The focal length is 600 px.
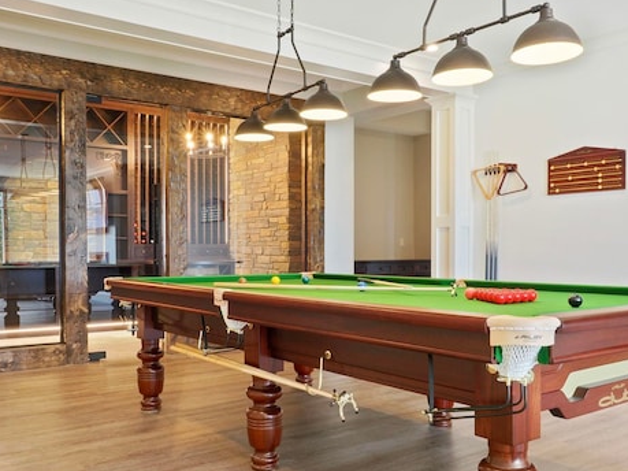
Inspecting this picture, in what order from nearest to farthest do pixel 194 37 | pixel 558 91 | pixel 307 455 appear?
pixel 307 455 → pixel 194 37 → pixel 558 91

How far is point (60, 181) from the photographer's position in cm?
537

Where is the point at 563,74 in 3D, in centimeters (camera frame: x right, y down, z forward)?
(224, -144, 551)

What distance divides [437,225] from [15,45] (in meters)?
4.32

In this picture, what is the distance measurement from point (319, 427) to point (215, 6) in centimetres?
323

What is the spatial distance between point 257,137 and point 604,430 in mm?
2823

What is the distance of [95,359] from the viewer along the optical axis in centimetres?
547

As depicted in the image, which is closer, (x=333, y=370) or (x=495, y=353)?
(x=495, y=353)

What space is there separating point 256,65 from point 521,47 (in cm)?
366

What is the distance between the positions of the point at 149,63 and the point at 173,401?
329cm

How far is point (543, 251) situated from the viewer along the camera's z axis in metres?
5.66

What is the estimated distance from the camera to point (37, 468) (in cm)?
271

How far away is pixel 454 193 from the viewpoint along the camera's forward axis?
6232 mm

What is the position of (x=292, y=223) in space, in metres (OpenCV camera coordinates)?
(-0.25, -0.13, 6.90)

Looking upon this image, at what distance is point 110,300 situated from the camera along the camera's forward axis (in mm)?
6010

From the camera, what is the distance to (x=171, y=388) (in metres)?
4.42

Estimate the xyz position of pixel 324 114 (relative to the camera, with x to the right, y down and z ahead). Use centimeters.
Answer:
(7, -75, 376)

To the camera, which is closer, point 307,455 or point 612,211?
point 307,455

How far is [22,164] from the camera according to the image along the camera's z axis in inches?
208

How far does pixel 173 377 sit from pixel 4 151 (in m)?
2.46

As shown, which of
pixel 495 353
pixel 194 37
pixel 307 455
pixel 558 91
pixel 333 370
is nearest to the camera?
pixel 495 353

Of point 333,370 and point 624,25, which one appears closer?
point 333,370

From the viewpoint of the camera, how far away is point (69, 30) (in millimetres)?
4912
